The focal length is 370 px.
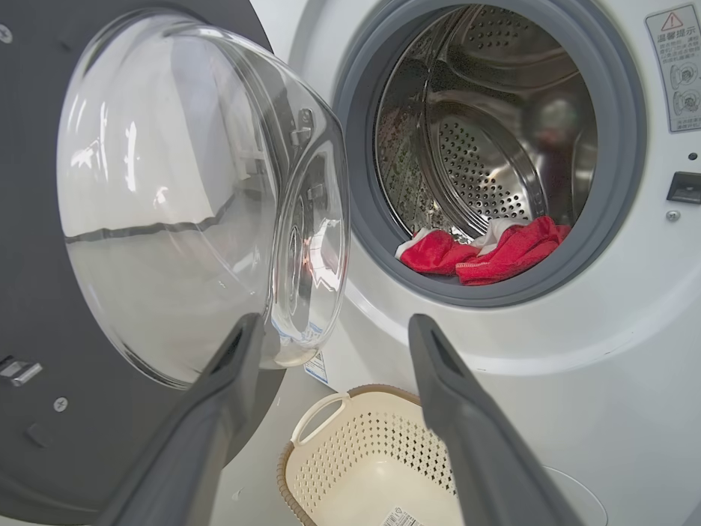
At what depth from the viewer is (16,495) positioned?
151 mm

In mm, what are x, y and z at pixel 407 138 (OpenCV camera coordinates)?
(106, -232, 690)

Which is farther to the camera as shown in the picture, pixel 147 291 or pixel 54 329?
pixel 147 291

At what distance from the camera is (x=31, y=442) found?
0.154 metres

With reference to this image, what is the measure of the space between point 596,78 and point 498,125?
420 mm

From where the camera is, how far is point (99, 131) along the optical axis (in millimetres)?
179

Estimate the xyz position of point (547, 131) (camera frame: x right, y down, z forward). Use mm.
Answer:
(326, -218, 627)

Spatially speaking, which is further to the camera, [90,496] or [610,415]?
[610,415]

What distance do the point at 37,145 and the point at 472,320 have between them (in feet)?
1.389

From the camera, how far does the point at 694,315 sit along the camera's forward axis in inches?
11.09

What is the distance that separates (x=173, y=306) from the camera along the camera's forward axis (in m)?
0.228

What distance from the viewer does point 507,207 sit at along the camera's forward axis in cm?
71.3

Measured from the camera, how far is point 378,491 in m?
0.536

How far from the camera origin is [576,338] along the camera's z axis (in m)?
0.364

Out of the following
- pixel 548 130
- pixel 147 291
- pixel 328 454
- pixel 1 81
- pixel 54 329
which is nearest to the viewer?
pixel 1 81

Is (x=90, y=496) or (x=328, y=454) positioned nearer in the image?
(x=90, y=496)

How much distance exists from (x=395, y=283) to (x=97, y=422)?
0.376 meters

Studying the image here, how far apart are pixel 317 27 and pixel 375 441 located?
576mm

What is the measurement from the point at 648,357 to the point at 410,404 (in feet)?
0.952

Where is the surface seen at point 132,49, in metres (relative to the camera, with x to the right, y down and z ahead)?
(-0.122, -0.120, 0.194)

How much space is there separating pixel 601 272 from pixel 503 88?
429 millimetres

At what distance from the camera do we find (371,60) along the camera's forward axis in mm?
402

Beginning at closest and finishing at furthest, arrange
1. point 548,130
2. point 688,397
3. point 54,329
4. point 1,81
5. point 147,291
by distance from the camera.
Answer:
point 1,81 → point 54,329 → point 147,291 → point 688,397 → point 548,130
